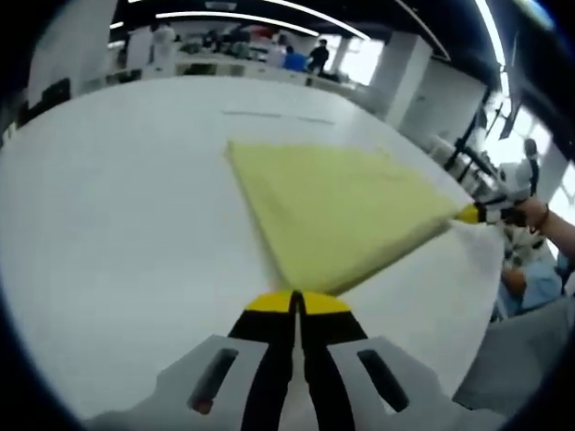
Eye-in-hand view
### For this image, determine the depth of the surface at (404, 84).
Maybe 286.7 cm.

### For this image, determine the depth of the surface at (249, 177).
Maybe 22.7 cm.

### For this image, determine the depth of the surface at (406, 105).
Maybe 327.0 cm.

